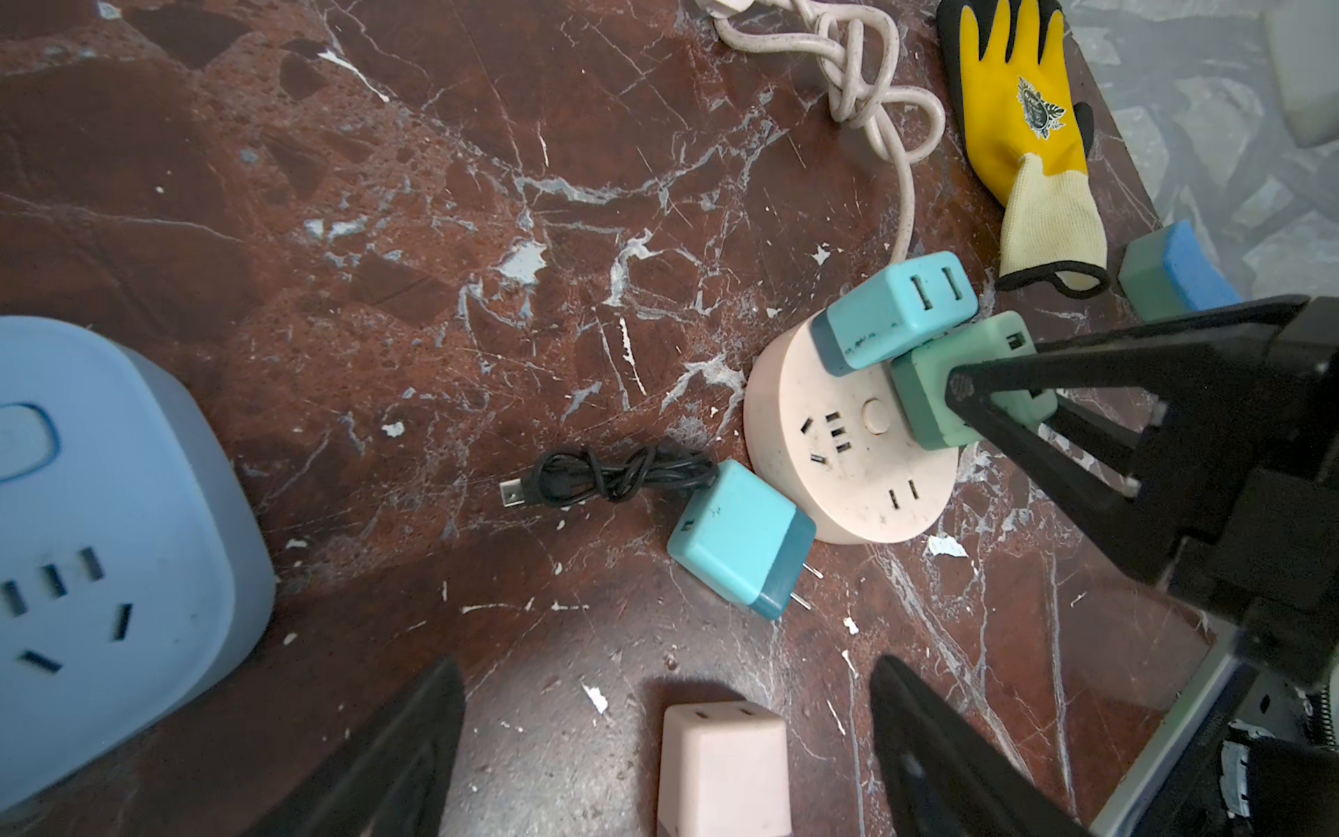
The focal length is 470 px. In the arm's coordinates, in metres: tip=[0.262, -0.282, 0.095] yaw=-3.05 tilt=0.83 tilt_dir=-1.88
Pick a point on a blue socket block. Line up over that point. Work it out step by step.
Blue socket block: pixel (741, 538)
Going straight down, the gripper lands at: (576, 628)
Error right in the picture ~ 0.053 m
Error up in the picture ~ 0.028 m
Picture right, in the arm's axes = (cos(yaw), sin(yaw)) = (cos(-3.05), sin(-3.05)) = (-0.996, -0.091)
Picture up, in the arm's axes = (-sin(yaw), cos(yaw)) = (0.091, -0.996)
Move = error right * picture right + error up * picture up = 0.053 * (-0.996, -0.091) + 0.028 * (0.091, -0.996) = (-0.050, -0.033) m
New position = tip + move = (0.262, -0.282) + (-0.050, -0.033) = (0.212, -0.315) m
Length of the move = sqrt((-0.050)**2 + (-0.033)**2) = 0.060 m
Already lined up (within 0.02 m)? 0.060 >= 0.02, so no
